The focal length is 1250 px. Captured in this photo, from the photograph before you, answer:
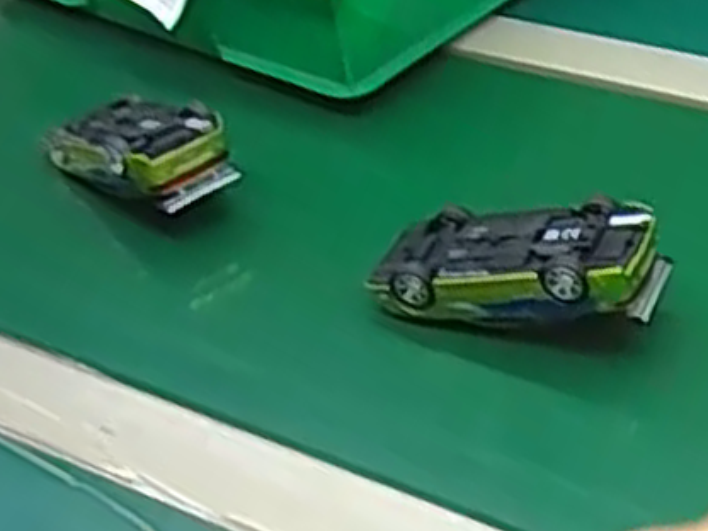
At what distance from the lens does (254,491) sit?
53.7cm

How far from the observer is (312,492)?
0.543 m

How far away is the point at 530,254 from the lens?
1.749 feet

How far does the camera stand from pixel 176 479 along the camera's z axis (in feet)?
1.756

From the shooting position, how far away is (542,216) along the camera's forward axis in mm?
559

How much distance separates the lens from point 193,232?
2.285 ft

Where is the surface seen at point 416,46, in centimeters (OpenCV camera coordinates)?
(3.7, -12.9, 73.6)

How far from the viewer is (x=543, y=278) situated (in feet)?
1.710

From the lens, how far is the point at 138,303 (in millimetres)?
685

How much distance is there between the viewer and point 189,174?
63.4 cm

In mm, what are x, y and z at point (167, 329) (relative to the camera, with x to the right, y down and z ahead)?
(-93, 32, 685)
